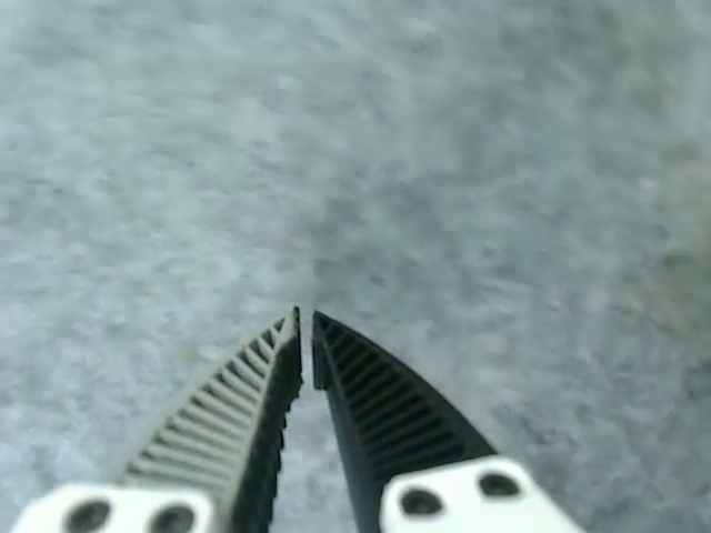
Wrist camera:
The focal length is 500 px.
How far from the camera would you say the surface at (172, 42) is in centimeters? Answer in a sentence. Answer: I'd estimate 11.5cm.
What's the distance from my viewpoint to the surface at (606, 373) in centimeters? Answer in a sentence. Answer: I'd estimate 13.7cm.
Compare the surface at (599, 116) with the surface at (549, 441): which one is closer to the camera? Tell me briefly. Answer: The surface at (599, 116).
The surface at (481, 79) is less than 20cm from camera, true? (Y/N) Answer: Y
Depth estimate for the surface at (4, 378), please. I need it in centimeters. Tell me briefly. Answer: Somewhere near 13.7cm.
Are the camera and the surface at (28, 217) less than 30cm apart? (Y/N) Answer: Y
